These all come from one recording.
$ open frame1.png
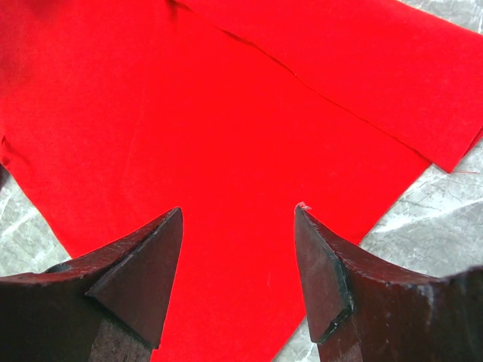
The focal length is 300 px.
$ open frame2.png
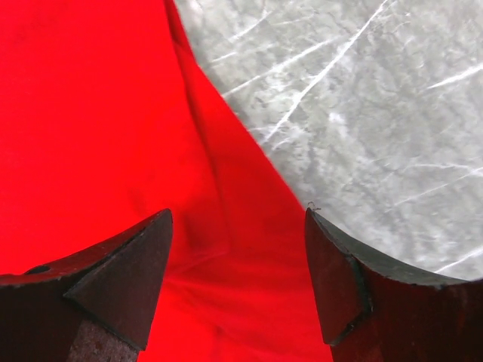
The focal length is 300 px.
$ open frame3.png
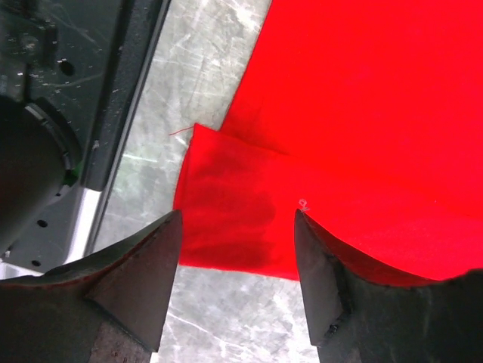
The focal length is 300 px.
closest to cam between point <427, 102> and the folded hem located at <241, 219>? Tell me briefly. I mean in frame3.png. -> Point <427, 102>, it seems.
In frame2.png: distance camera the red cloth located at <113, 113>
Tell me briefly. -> It's roughly 150 mm from the lens.
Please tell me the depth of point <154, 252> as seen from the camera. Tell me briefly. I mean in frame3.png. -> Somewhere near 107 mm.
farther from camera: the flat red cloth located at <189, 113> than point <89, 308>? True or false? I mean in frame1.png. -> True
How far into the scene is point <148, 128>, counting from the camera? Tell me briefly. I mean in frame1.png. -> Point <148, 128> sits about 300 mm away.
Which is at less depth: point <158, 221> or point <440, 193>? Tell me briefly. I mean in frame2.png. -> That would be point <158, 221>.
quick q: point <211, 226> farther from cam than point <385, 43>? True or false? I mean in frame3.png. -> True
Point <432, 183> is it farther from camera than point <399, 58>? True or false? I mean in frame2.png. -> True
